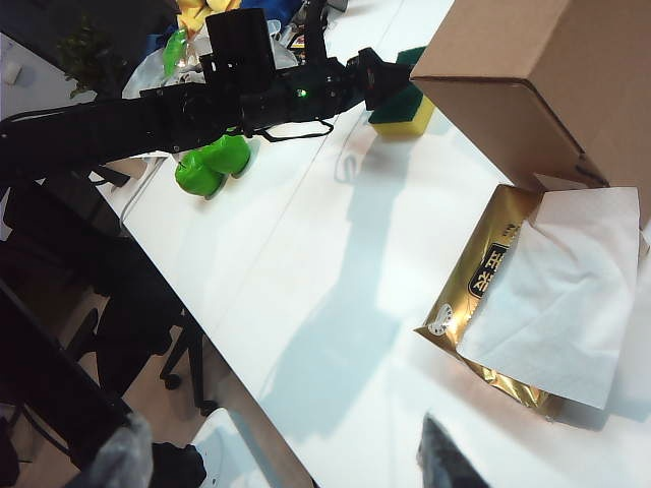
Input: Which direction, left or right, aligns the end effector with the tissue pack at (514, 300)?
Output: right
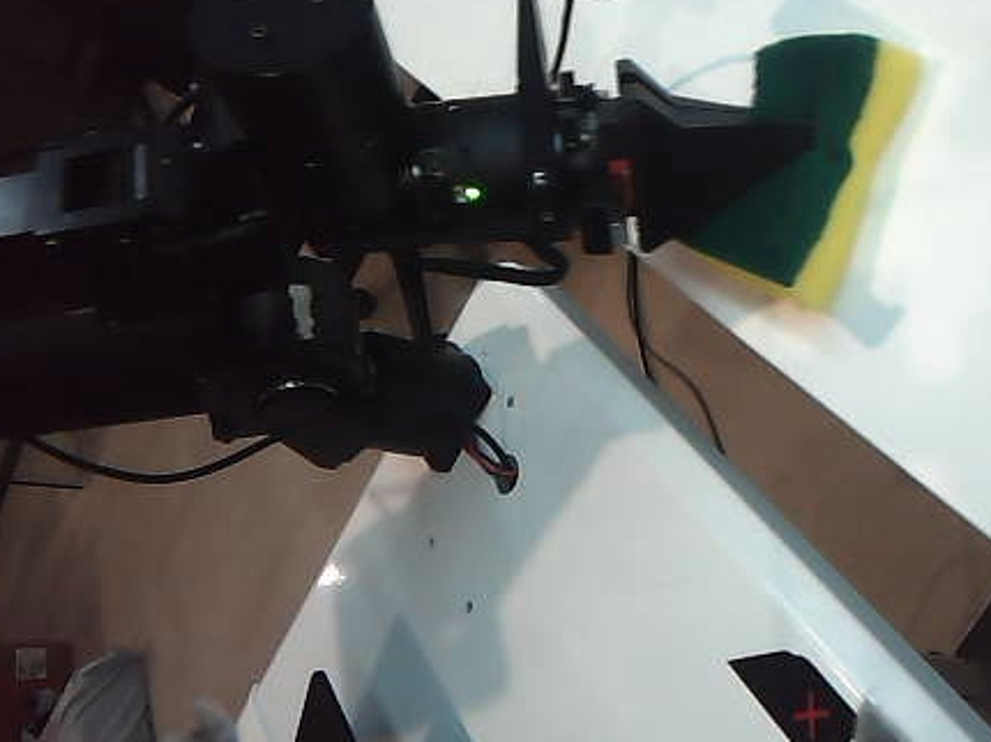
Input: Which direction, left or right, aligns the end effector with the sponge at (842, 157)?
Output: right
